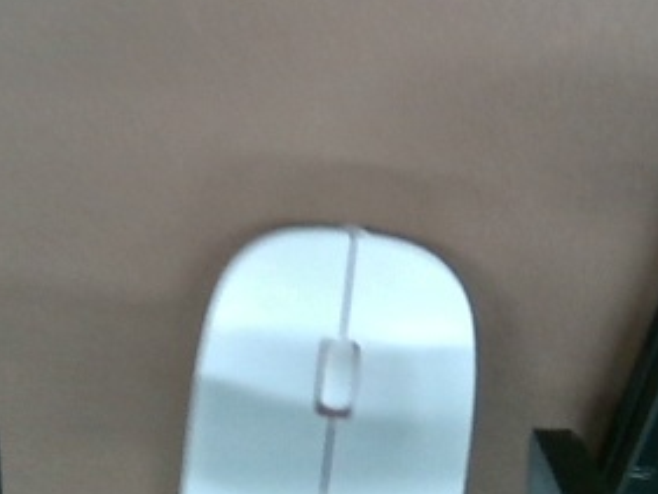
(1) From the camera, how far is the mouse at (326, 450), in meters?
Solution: Around 0.186 meters.
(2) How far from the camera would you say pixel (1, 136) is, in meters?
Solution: Around 0.190 meters.
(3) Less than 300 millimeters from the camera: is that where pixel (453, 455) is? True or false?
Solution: True.
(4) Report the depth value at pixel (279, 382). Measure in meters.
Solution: Around 0.181 meters.
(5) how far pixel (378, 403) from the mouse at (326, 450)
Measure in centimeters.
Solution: Around 1.4 centimeters.
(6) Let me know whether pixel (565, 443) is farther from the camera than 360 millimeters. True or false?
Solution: False.
